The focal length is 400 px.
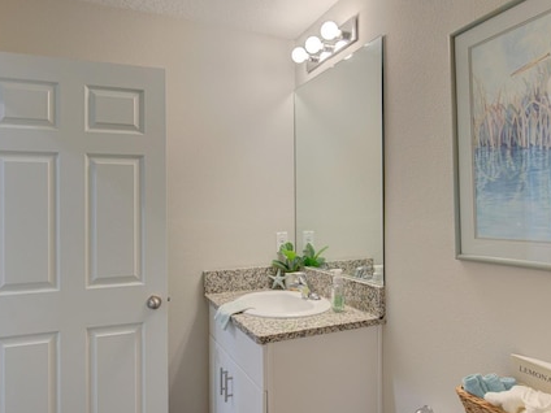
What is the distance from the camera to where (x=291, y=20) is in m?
2.19

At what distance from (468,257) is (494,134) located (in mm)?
400

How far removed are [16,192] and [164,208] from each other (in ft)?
1.91

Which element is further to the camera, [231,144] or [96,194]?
[231,144]

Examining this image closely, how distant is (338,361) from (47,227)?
51.8 inches

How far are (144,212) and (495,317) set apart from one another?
142 centimetres

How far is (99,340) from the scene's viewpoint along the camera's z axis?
1724 mm

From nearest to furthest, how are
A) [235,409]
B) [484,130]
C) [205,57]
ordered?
[484,130] → [235,409] → [205,57]

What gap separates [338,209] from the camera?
2040 mm

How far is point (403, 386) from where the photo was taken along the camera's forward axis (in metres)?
1.60

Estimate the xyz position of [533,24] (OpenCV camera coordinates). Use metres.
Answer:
(0.73, -0.51, 1.09)

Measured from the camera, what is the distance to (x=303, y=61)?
2.17 metres

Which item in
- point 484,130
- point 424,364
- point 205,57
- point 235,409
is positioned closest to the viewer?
point 484,130

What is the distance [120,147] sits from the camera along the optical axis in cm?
174

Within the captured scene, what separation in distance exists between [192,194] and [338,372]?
1171mm

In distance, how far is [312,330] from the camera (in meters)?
1.55

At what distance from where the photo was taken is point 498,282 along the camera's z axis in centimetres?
121

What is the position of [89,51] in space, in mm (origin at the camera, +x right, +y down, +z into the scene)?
(-955, -797, 2003)

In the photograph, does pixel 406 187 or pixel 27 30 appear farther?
pixel 27 30

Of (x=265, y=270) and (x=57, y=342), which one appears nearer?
(x=57, y=342)

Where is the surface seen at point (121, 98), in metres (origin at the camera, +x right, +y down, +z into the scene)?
(-0.69, -0.48, 1.75)

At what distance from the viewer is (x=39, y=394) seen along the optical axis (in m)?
1.65

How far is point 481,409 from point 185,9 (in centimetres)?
214
